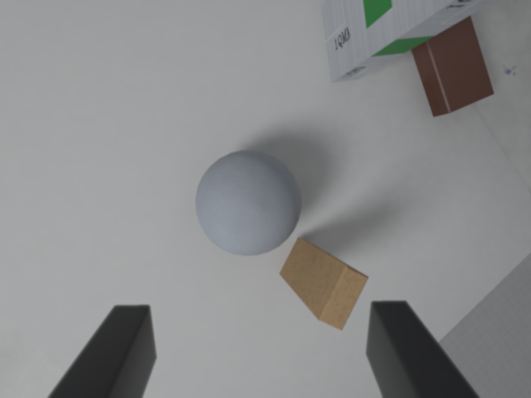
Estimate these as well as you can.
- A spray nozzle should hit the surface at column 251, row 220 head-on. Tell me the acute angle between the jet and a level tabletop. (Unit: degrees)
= 78
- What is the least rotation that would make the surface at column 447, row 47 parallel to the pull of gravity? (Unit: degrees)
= 90
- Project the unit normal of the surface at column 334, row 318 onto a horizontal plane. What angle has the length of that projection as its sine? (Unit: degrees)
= 0
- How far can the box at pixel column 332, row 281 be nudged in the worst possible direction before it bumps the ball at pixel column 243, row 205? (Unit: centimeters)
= 1.5
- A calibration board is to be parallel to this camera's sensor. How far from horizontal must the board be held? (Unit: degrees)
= 12
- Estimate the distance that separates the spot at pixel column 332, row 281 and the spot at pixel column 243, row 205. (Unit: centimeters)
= 5.3
